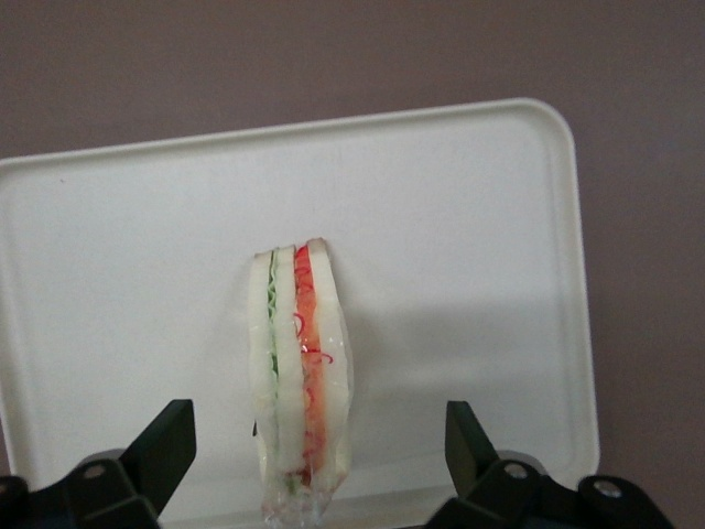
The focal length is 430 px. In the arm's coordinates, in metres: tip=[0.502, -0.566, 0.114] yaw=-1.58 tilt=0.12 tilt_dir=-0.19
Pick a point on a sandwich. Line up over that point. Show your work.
Sandwich: at (300, 376)
Where the gripper would land: (328, 373)
Gap right in the picture ≈ -0.014 m
Gap up in the picture ≈ 0.000 m
Picture right, in the arm's axes = (cos(yaw), sin(yaw)) = (cos(-1.58), sin(-1.58)) = (-0.009, -1.000)
Picture up, in the arm's axes = (-sin(yaw), cos(yaw)) = (1.000, -0.009)
Move = gap right * picture right + gap up * picture up = -0.014 * (-0.009, -1.000) + 0.000 * (1.000, -0.009) = (0.000, 0.014) m
Goal = tip + move = (0.502, -0.566) + (0.000, 0.014) = (0.502, -0.552) m
Distance to move = sqrt(0.000^2 + 0.014^2) = 0.014 m
Lined up already (within 0.02 m)? 0.014 < 0.02, so yes
